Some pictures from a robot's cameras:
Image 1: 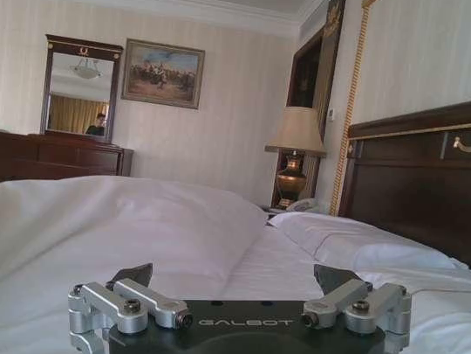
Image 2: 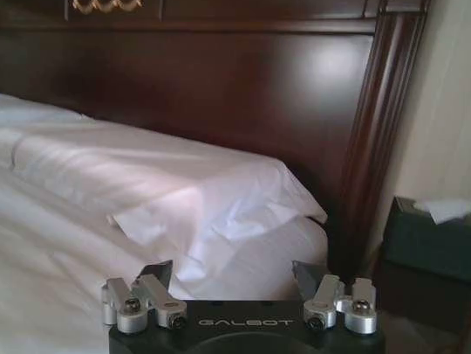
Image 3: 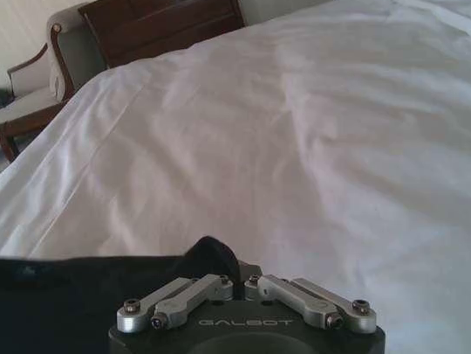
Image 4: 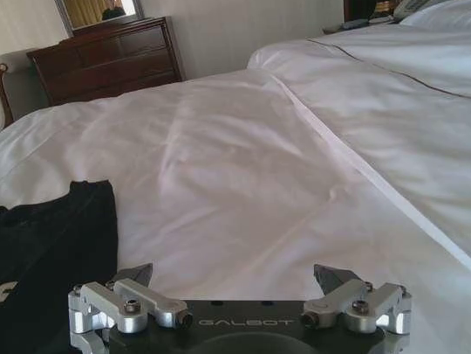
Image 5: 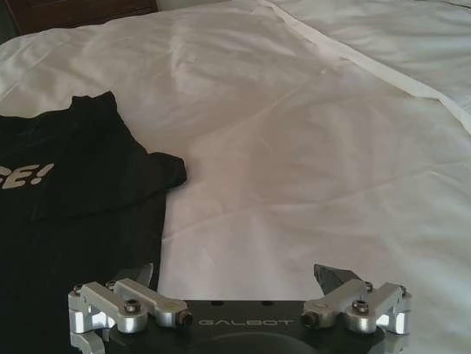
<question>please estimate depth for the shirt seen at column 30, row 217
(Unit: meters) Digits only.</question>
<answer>0.36</answer>
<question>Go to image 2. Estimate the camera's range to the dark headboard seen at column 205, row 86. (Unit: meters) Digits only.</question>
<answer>1.01</answer>
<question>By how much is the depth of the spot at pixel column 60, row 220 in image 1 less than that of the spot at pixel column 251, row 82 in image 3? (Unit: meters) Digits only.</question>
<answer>0.26</answer>
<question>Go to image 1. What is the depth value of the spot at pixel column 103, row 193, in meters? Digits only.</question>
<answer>0.56</answer>
